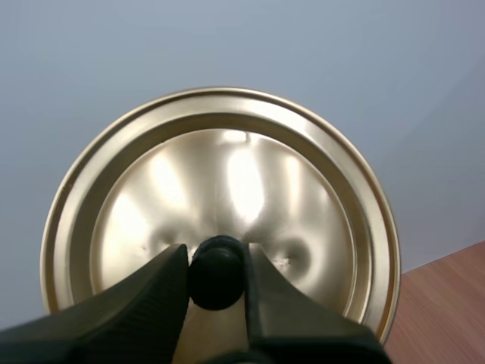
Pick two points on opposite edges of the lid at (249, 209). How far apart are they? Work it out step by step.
Physical size ~ 17.5 cm
Edge pixels: (57, 192), (393, 222)
Apparent size = sqrt((393 - 57)**2 + (222 - 192)**2) = 337 px
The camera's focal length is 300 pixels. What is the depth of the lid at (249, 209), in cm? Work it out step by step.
Distance from the camera = focal length * physical size / apparent size = 300 * 17.5 / 337 = 15.6 cm
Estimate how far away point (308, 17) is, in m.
0.277
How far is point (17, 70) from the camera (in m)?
0.235
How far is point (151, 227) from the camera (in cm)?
16.2
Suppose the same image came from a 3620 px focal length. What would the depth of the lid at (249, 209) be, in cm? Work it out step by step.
Distance from the camera = focal length * physical size / apparent size = 3620 * 17.5 / 337 = 188.0 cm
